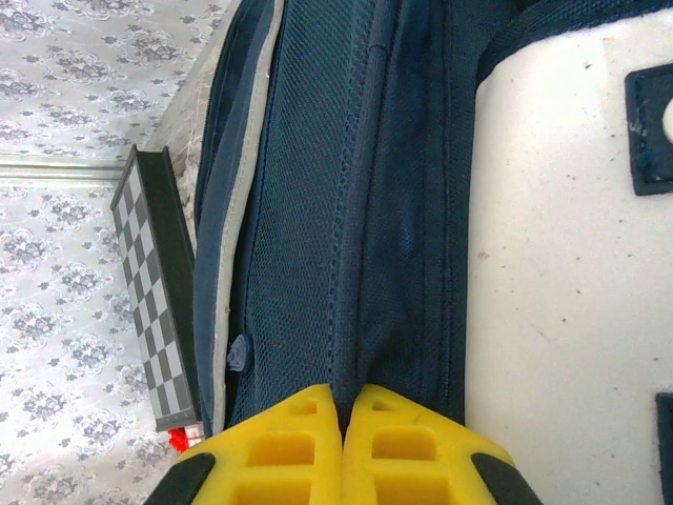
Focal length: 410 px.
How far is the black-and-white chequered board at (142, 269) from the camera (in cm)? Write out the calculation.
Physical size ≈ 34.1 cm
Edges: (123, 180), (177, 425)
Size in pixels = √((177 − 123)² + (425 − 180)²) = 251 px
Depth = focal length × physical size / size in pixels = 410 × 34.1 / 251 = 55.7 cm
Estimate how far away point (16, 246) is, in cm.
60.5
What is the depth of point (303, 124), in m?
0.104
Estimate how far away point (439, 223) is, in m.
0.100
